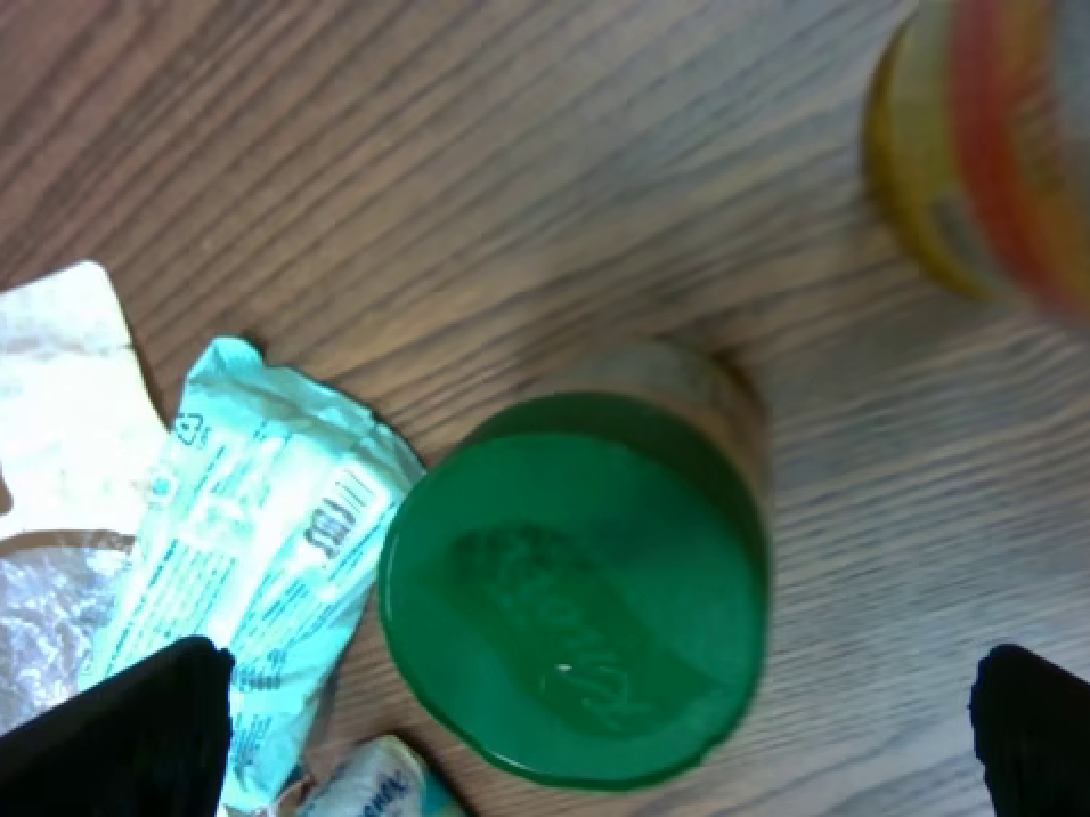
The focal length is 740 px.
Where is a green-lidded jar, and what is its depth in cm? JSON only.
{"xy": [573, 569], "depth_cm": 11.4}
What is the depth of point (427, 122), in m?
0.186
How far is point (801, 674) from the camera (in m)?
0.206
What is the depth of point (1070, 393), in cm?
17.4
